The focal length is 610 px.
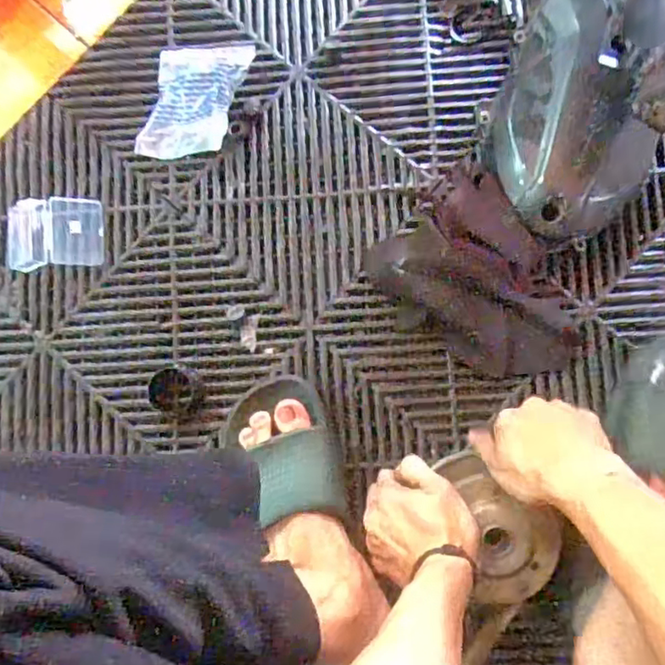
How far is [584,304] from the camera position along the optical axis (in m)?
0.612

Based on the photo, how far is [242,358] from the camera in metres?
0.626

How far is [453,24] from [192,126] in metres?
0.307

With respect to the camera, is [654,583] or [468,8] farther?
[468,8]

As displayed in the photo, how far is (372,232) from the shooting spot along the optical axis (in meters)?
0.639

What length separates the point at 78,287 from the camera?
0.652 metres

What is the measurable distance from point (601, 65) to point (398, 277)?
0.893 ft

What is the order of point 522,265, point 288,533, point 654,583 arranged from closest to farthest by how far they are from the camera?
1. point 654,583
2. point 288,533
3. point 522,265

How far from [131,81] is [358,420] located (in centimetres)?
45.2

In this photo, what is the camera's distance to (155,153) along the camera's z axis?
63.8cm

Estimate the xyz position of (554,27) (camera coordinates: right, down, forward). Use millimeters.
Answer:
(215, -296, 587)

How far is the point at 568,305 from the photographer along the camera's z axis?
60.7 cm

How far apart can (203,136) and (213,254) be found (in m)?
0.124

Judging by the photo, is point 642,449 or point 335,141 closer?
point 642,449

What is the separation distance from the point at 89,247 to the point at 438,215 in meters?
0.374

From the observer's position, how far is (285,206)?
65.4cm

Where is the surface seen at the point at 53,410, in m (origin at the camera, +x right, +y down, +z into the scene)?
(-0.296, 0.082, 0.641)

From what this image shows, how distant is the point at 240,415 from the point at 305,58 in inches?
15.58

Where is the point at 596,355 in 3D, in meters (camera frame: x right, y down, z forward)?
(0.266, 0.024, 0.611)

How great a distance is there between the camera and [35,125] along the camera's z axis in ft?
2.202

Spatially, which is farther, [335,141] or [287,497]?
[335,141]

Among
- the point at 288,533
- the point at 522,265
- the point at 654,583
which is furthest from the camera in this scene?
the point at 522,265

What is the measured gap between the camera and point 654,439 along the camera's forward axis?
0.529 m
